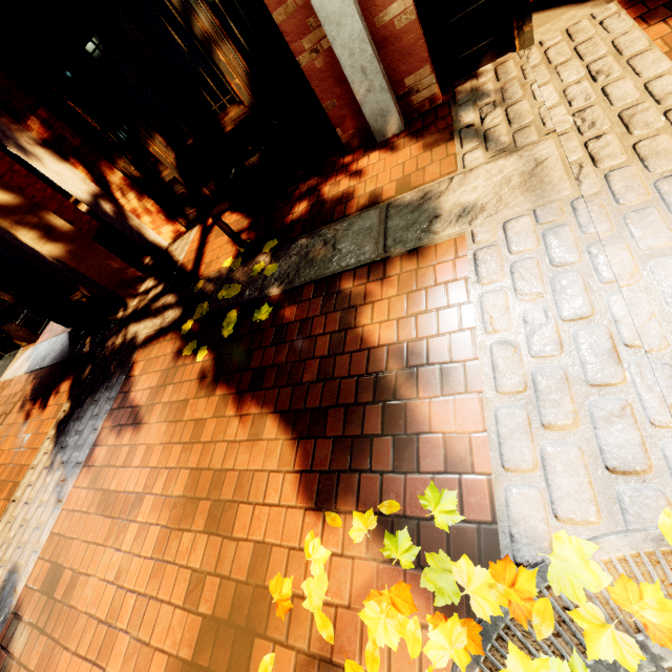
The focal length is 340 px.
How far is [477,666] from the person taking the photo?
118cm

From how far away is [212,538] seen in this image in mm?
2082

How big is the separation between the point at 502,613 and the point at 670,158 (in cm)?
231

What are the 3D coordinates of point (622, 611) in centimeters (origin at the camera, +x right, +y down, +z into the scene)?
(91, 88, 107)

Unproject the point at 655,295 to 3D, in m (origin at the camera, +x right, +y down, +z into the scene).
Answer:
(1.40, -0.18, 1.47)

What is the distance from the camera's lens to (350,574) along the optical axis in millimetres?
1572

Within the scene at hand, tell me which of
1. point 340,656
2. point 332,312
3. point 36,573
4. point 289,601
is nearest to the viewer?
point 340,656

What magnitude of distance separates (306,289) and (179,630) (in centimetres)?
236

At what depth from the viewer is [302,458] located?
2025mm

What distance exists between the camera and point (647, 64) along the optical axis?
2.15 metres

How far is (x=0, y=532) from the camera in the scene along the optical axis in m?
3.48

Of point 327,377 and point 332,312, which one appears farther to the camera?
point 332,312

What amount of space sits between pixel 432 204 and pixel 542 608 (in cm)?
239

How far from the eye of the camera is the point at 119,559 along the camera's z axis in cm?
242

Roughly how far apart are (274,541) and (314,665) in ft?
1.80

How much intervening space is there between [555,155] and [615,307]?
1.21m

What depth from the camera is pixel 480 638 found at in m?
1.21

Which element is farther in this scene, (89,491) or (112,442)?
(112,442)

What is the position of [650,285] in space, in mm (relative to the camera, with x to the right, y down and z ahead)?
(1408, -228, 1505)

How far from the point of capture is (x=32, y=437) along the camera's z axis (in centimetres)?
438

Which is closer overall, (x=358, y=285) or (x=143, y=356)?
(x=358, y=285)

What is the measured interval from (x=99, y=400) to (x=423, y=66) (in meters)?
4.79

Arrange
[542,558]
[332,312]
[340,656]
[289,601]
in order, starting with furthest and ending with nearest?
[332,312]
[289,601]
[340,656]
[542,558]
